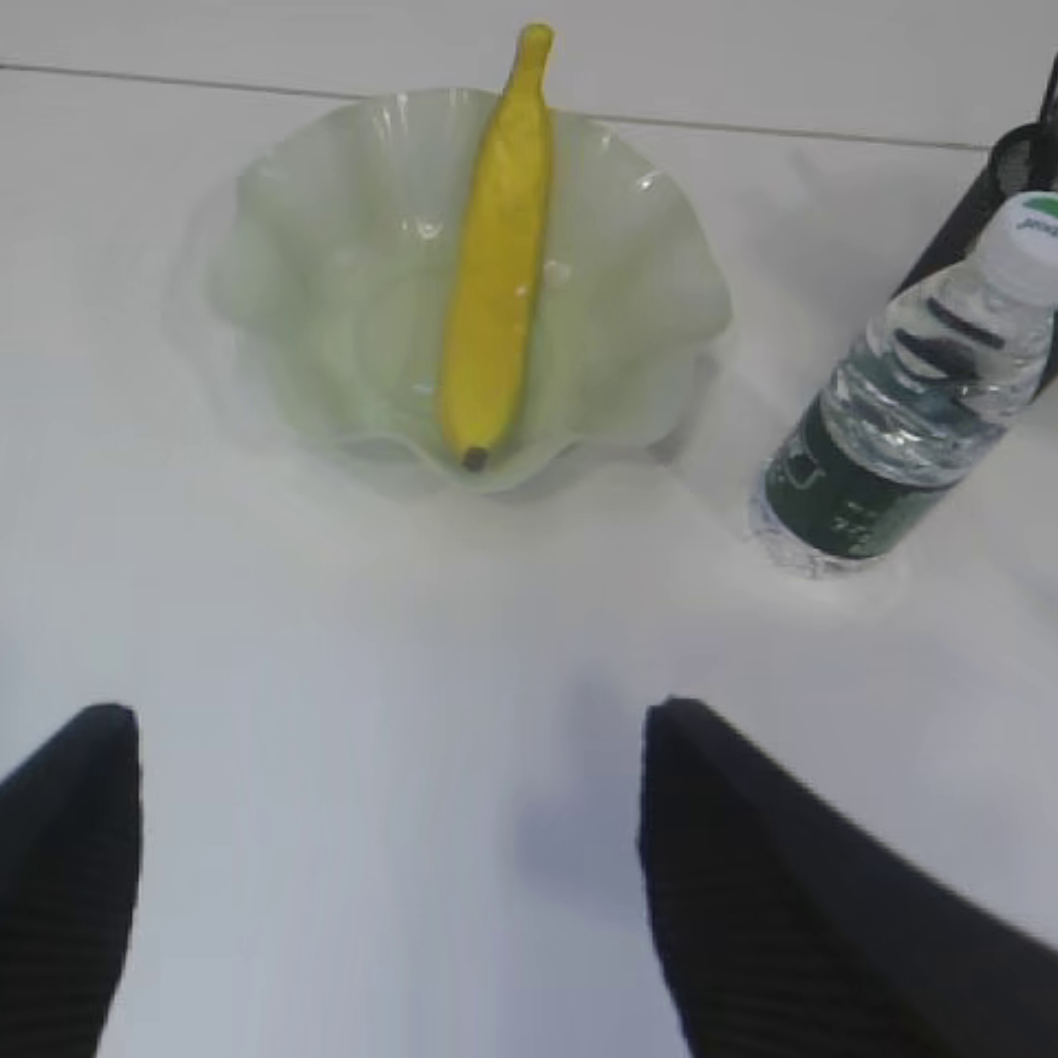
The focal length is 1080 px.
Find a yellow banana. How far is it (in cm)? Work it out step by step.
Position in the image: (501, 236)
Opposite edges: (462, 241), (540, 252)
Apparent size = sqrt((540 - 462)^2 + (252 - 241)^2) = 79 px
Physical size ≈ 3.6 cm
Depth = focal length * physical size / apparent size = 1080 * 3.6 / 79 = 49.2 cm
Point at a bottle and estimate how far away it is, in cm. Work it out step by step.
Position in the image: (942, 369)
Opposite edges: (864, 332), (997, 438)
Apparent size = sqrt((997 - 864)^2 + (438 - 332)^2) = 170 px
Physical size ≈ 5.5 cm
Depth = focal length * physical size / apparent size = 1080 * 5.5 / 170 = 34.9 cm
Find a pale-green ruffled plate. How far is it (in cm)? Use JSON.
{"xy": [331, 276], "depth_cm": 50.9}
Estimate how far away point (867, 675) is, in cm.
43.4
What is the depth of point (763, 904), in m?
0.088
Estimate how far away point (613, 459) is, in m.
0.479
